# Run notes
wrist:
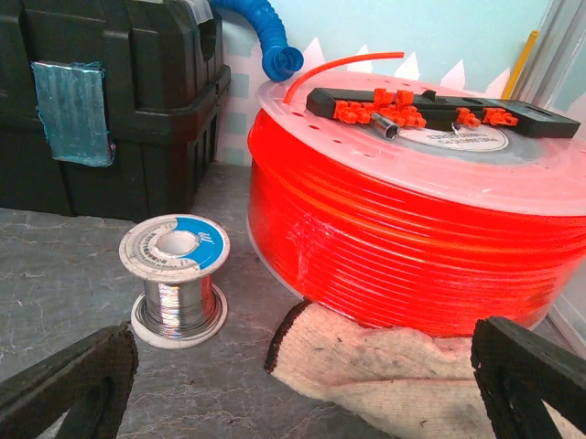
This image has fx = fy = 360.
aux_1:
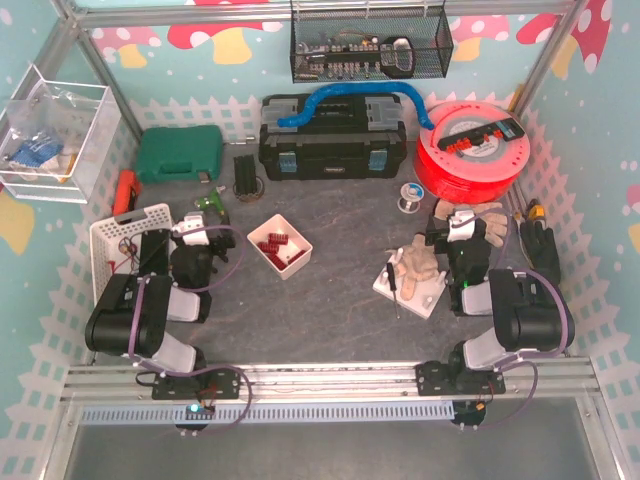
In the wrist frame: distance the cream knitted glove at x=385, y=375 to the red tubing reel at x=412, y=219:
9.3 centimetres
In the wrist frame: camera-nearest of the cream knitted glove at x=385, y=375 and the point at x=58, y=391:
the point at x=58, y=391
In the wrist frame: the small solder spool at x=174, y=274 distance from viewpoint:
19.7 centimetres
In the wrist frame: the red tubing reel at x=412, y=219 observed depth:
20.5 centimetres
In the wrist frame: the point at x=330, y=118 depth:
26.5 centimetres
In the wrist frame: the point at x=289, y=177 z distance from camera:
24.0 centimetres
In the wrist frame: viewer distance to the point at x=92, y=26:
22.9 centimetres
